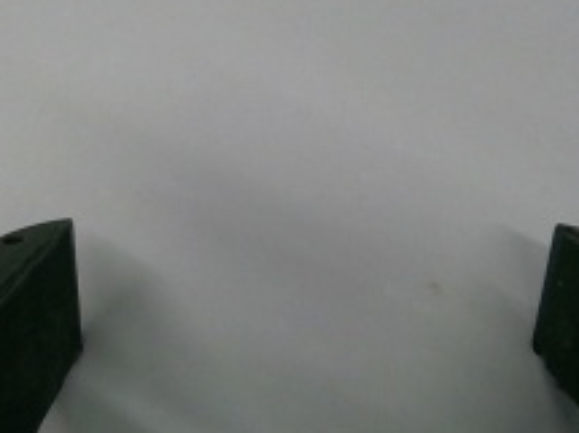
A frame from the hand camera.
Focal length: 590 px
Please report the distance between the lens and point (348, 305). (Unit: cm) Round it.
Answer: Approx. 11 centimetres.
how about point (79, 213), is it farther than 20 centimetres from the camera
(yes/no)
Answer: No.
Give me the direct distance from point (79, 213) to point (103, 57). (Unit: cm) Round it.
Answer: Approx. 4 centimetres.
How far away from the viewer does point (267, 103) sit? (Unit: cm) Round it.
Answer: Approx. 13 centimetres.
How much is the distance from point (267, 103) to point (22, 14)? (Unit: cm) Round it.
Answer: Approx. 7 centimetres.
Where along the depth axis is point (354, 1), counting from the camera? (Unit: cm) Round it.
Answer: Approx. 15 centimetres.
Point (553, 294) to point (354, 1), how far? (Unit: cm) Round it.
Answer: Approx. 9 centimetres.
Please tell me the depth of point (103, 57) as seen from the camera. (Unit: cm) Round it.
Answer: Approx. 13 centimetres.
